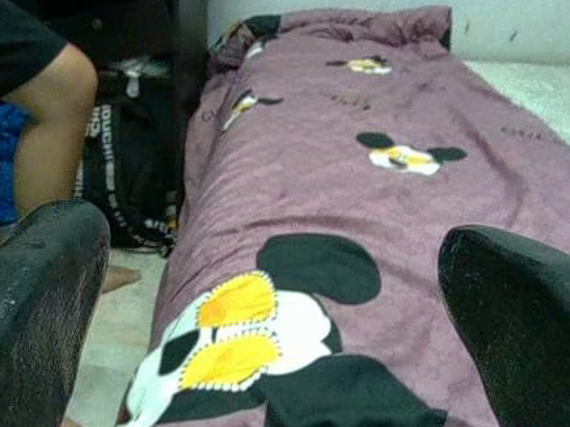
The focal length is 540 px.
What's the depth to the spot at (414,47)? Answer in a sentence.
The depth of the spot at (414,47) is 124.1 cm.
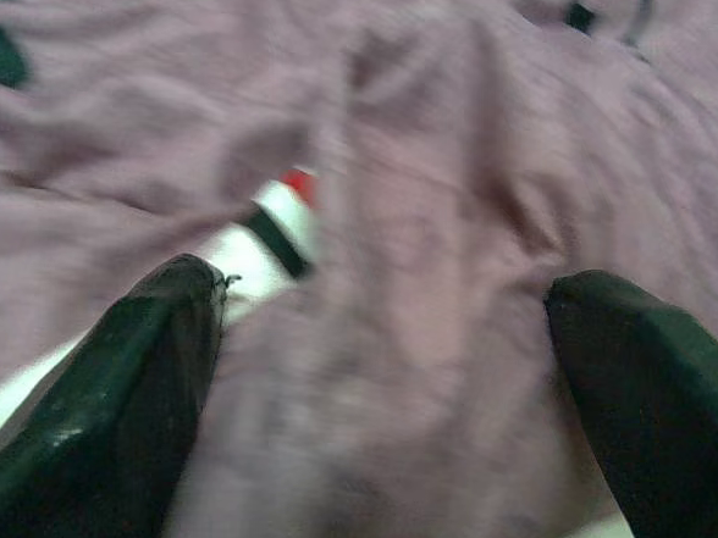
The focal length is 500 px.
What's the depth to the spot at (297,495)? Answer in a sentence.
The depth of the spot at (297,495) is 6.7 cm.
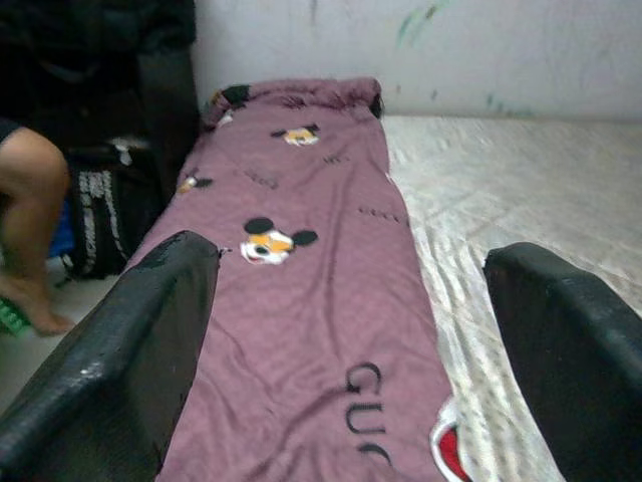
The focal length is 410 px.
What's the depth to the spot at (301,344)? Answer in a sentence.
The depth of the spot at (301,344) is 51.0 cm.
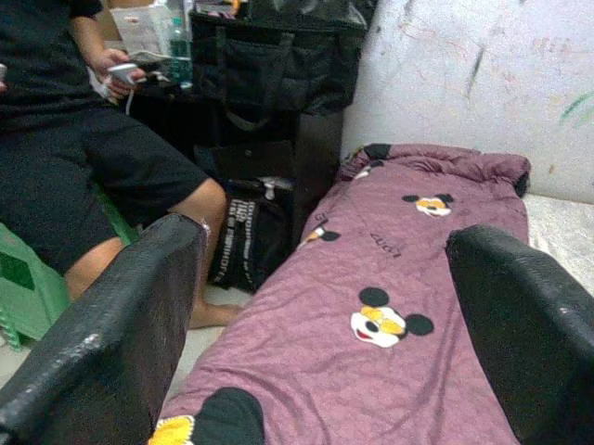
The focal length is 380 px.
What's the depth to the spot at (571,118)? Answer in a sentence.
The depth of the spot at (571,118) is 103.5 cm.
